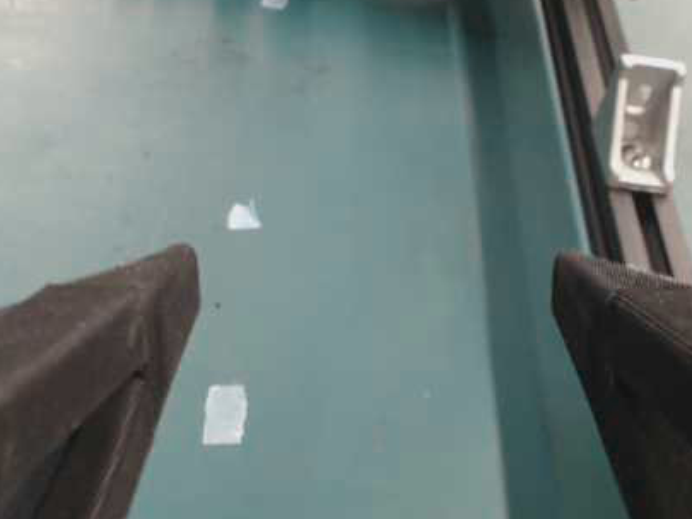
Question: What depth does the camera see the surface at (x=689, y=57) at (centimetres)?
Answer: 43.6 centimetres

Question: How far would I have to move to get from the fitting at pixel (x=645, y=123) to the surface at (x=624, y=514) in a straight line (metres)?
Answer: 0.114 metres

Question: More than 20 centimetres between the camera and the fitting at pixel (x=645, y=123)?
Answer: Yes

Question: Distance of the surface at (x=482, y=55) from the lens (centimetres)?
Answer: 40.8 centimetres

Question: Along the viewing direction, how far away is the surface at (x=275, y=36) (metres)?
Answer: 0.393 metres

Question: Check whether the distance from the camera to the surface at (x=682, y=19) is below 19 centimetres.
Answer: No

